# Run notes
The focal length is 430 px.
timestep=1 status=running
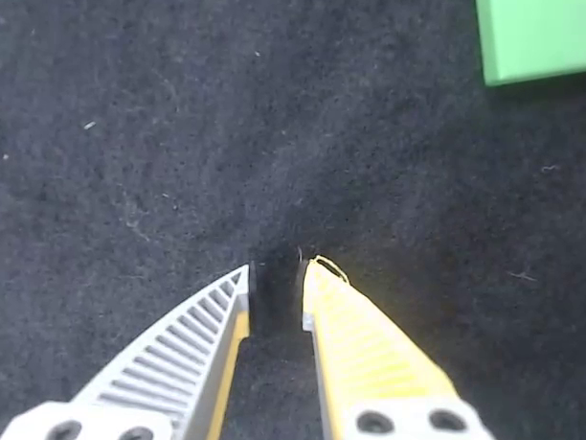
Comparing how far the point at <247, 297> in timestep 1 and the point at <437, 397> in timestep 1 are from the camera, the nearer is the point at <437, 397> in timestep 1.
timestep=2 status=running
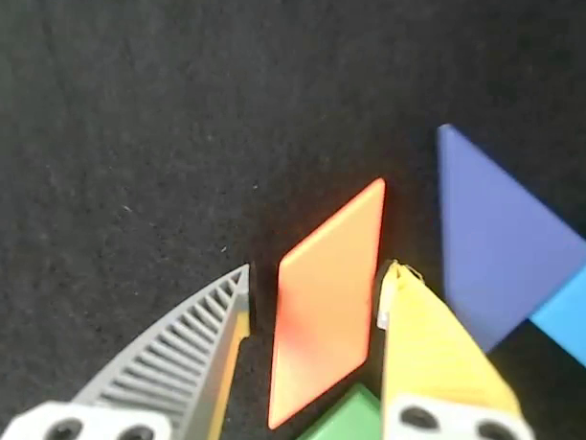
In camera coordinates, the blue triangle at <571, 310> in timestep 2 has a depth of 11.1 cm.
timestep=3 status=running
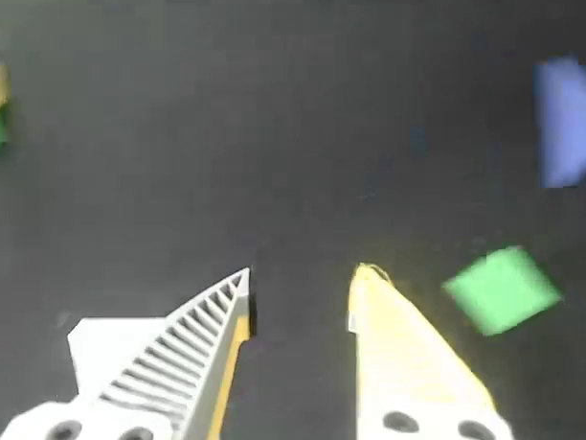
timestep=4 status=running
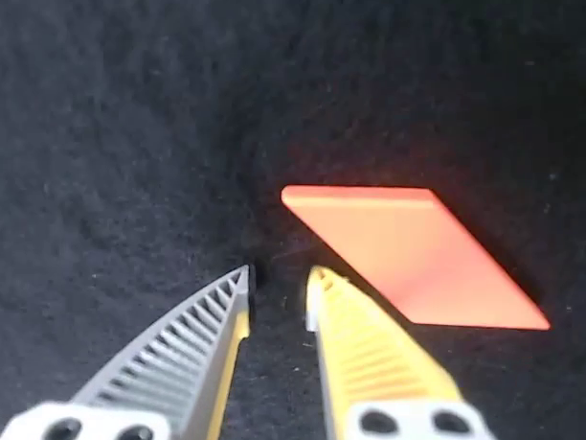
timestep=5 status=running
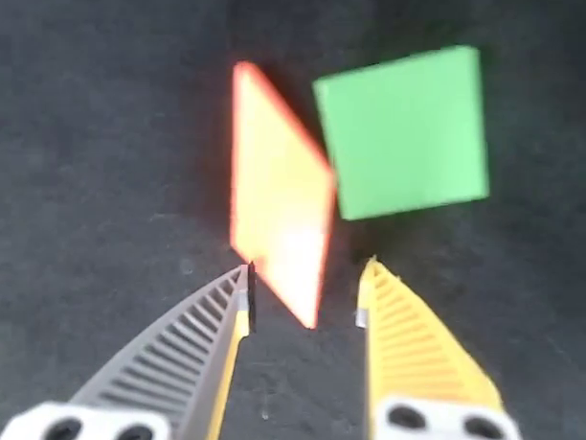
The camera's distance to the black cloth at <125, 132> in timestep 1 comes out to 11.8 cm.
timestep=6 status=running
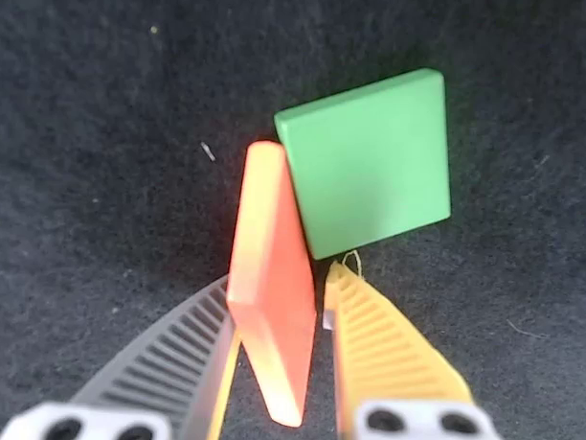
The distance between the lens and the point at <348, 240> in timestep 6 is 12.3 cm.
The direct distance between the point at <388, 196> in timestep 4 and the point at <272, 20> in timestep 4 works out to 5.3 cm.
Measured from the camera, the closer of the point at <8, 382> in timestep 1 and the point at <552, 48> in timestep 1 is the point at <552, 48> in timestep 1.
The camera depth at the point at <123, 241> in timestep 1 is 12.4 cm.
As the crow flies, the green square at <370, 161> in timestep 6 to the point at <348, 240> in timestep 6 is 2.4 cm.
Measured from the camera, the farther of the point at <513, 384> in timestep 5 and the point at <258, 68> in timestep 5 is the point at <513, 384> in timestep 5.
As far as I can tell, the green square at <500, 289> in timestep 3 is 24.2 cm from the camera.
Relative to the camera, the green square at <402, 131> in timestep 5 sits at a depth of 10.8 cm.
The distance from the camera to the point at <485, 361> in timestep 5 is 13.9 cm.
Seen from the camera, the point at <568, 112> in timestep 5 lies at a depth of 10.7 cm.
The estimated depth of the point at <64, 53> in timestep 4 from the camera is 9.8 cm.
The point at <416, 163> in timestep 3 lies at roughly 24.5 cm from the camera.
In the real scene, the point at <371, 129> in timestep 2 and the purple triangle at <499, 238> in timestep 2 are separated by 4.2 cm, point to point.
